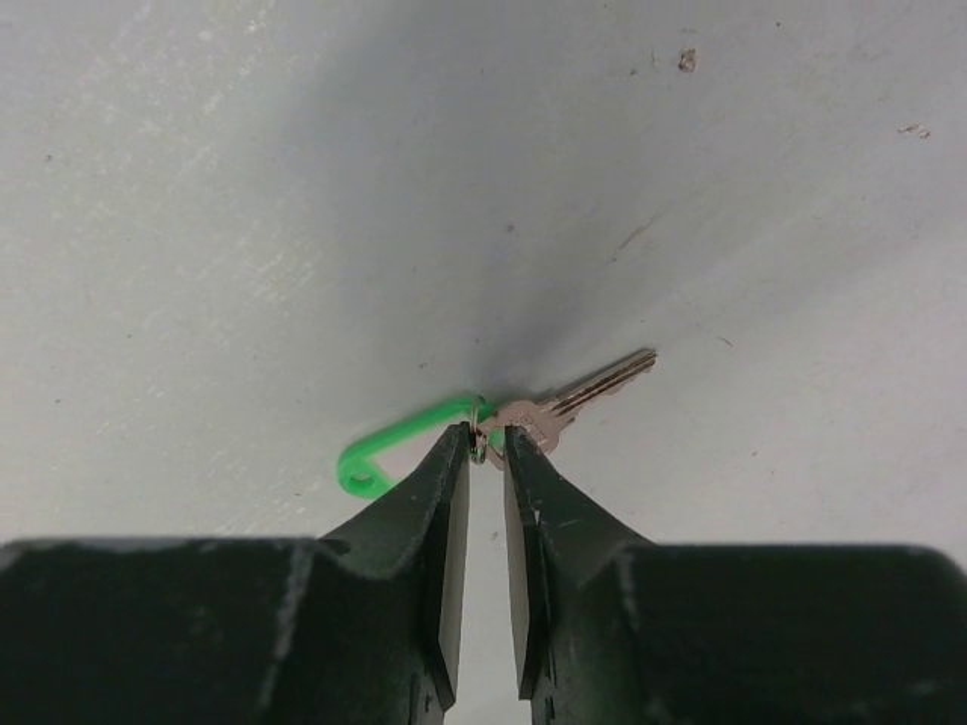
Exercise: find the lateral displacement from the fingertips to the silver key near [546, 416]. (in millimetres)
16 mm to the right
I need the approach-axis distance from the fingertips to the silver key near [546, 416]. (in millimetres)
10 mm
